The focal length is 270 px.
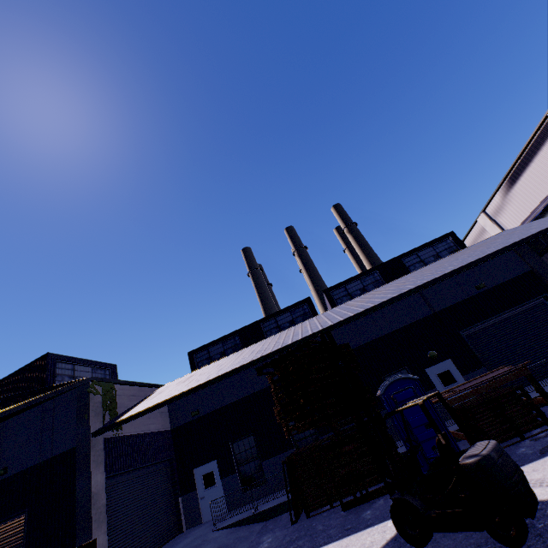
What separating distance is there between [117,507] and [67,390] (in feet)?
18.2

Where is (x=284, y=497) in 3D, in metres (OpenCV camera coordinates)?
(0.49, 10.14, 12.46)

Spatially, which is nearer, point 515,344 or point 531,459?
point 531,459

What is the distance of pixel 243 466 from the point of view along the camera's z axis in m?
15.4

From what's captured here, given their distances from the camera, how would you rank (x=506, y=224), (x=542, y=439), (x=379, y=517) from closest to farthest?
1. (x=379, y=517)
2. (x=542, y=439)
3. (x=506, y=224)

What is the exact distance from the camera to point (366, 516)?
7719mm

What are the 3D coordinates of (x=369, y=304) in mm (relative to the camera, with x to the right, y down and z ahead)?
(4217, 1343, 12102)

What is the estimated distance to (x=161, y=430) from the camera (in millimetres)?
16250

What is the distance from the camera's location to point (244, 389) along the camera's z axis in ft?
55.7

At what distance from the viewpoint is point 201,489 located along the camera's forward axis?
15352 millimetres

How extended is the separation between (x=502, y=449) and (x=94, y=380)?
1523cm

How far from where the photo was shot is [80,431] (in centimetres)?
1191

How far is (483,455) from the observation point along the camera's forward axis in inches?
183

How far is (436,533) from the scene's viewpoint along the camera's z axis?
5.51m

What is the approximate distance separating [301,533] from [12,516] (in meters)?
12.2

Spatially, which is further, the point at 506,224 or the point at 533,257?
the point at 506,224

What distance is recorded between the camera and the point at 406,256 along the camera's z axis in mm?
21062

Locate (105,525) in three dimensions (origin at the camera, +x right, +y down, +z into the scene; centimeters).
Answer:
(-656, 980, 1068)

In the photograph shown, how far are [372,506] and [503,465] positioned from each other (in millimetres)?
5347

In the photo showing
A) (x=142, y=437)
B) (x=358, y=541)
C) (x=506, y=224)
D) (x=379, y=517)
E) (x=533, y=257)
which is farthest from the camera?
(x=506, y=224)

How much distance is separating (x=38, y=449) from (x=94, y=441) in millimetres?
2956

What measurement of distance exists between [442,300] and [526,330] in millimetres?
4179
